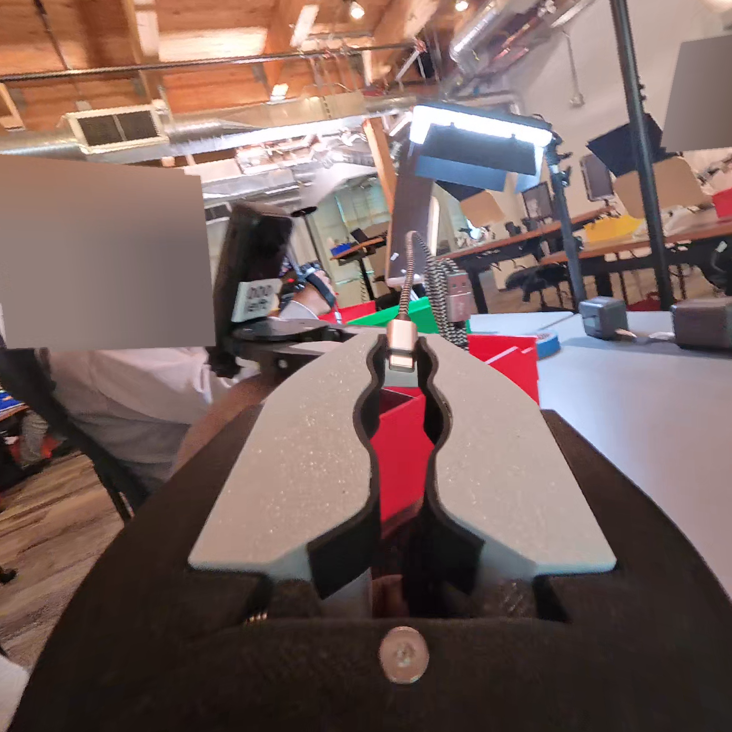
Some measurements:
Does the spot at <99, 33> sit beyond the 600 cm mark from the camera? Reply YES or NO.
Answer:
NO
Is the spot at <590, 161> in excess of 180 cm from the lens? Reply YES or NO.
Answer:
YES
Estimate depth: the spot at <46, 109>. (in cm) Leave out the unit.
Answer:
431
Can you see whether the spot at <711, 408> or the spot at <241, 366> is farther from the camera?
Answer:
spot at <711, 408>
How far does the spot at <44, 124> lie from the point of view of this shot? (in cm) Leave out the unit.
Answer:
438
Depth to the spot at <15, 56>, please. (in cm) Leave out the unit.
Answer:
381
